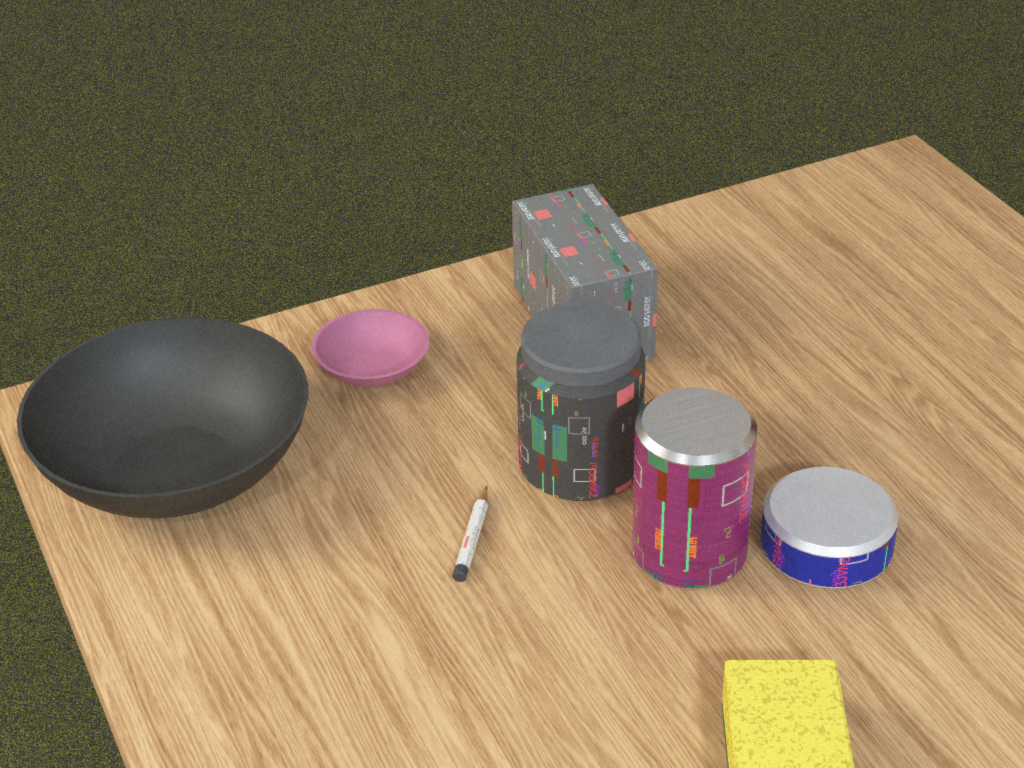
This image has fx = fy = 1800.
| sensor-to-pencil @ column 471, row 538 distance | 1.16 meters |
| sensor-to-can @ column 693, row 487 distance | 1.07 meters |
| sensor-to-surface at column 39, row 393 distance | 1.22 meters |
